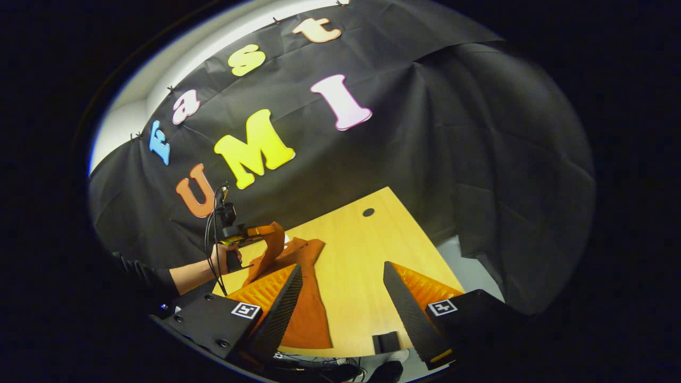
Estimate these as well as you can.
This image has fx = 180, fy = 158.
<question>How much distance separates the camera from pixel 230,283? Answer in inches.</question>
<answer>25.6</answer>
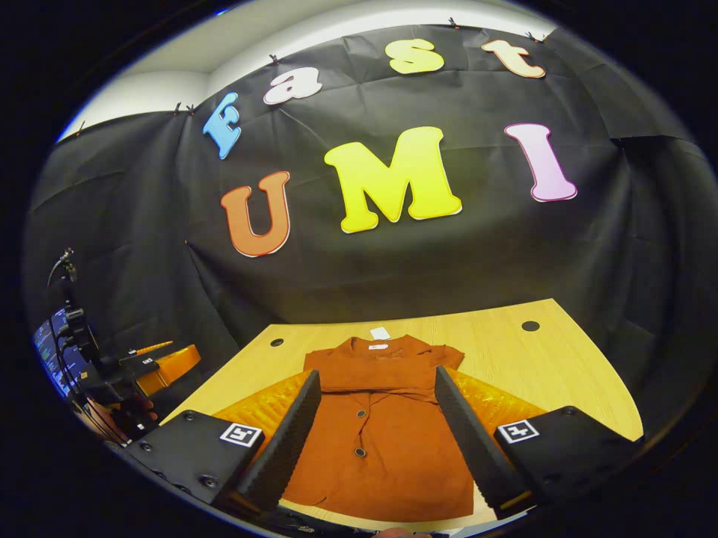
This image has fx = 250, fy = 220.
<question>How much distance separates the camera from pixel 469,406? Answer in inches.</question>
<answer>3.5</answer>
